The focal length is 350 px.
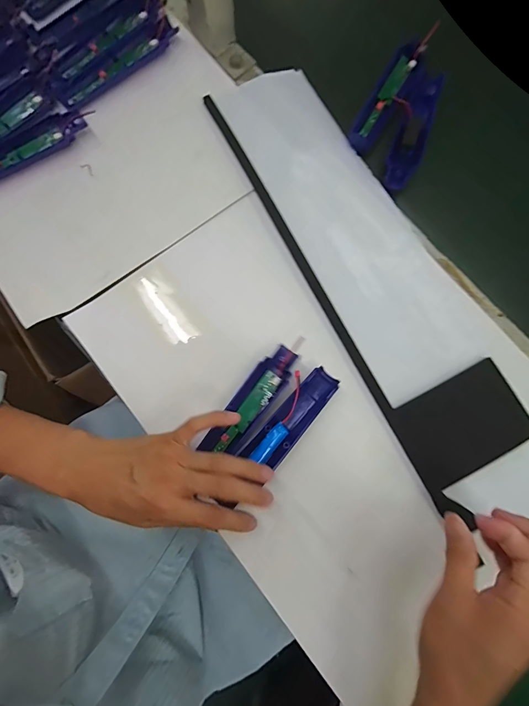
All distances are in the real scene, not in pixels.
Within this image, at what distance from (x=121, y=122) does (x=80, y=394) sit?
50.4 centimetres

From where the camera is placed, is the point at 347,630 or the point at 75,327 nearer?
the point at 347,630

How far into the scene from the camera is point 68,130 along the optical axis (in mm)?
412

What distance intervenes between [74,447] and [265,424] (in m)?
0.17

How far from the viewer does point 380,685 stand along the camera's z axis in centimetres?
30.9

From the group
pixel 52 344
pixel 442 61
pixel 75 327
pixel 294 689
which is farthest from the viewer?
pixel 294 689

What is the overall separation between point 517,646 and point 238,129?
545 mm

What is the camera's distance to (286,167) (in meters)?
0.43

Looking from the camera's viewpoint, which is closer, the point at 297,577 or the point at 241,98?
the point at 297,577

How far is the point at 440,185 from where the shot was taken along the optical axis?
50.0 centimetres

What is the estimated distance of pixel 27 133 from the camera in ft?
1.35

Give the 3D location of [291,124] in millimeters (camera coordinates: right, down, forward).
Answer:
(34, -293, 445)

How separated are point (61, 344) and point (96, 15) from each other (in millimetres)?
500

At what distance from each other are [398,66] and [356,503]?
53.8 centimetres

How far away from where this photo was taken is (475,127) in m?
0.46

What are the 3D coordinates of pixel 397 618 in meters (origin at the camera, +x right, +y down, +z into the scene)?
(0.123, 0.245, 0.320)

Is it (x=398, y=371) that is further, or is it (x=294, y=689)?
(x=294, y=689)

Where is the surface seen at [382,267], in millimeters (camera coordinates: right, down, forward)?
(135, -97, 394)

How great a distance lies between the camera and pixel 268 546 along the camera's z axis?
0.34 meters

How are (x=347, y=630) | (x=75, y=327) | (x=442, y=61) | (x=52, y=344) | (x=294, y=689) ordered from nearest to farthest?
1. (x=347, y=630)
2. (x=75, y=327)
3. (x=442, y=61)
4. (x=52, y=344)
5. (x=294, y=689)

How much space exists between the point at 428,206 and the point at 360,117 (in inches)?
6.51

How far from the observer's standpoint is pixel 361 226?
408 mm

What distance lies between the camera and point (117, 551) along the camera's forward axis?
383 mm
